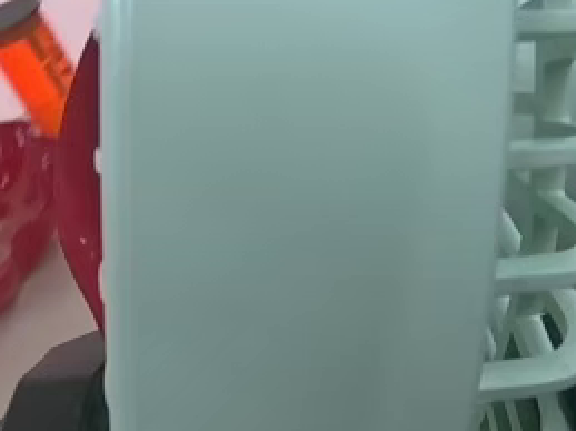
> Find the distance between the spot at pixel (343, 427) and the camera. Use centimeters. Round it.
6 centimeters
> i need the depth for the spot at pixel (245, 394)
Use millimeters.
60 millimeters
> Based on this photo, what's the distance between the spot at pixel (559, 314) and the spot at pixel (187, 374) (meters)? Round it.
0.03 meters
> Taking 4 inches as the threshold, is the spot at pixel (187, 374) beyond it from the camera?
no
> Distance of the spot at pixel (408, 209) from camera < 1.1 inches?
no
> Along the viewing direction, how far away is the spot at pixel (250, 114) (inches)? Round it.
2 inches
